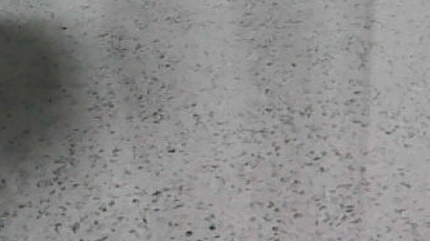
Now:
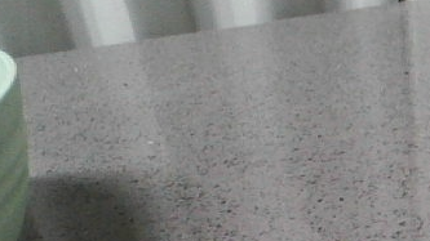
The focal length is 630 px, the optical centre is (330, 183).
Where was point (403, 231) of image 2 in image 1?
[357, 99]
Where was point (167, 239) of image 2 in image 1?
[94, 86]
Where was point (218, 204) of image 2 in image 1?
[156, 58]
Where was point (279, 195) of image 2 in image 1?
[225, 55]
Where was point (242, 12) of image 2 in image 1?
out of view
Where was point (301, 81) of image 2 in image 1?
out of view
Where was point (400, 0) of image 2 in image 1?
out of view
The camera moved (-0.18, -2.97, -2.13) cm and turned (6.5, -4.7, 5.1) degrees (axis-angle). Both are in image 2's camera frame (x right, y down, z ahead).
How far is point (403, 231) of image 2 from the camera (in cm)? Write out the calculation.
Same point in image 1: (357, 99)
Lens distortion: small
With the camera's turn undone = (357, 99) rotated by (-6.5, 4.7, -5.1) degrees = (404, 166)
Shift in y = 166 − 231 = -65 px
Pixels from centre = 166 − 183 = -17 px
Depth = (focal length × move down − pixels from centre × move ahead) / shift = (630 × (-2.97) − (-17) × (-2.13)) / (-65) = (-1871.1 − 36.21) / (-65) = -1907.31 / (-65) = 29.3 cm
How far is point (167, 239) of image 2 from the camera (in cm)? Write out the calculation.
Same point in image 1: (94, 86)
Lens distortion: small
With the camera's turn undone = (94, 86) rotated by (-6.5, 4.7, -5.1) degrees = (149, 178)
Shift in y = 178 − 239 = -61 px
Pixels from centre = 178 − 183 = -5 px
Depth = (focal length × move down − pixels from centre × move ahead) / shift = (630 × (-2.97) − (-5) × (-2.13)) / (-61) = (-1871.1 − 10.65) / (-61) = -1881.75 / (-61) = 30.8 cm
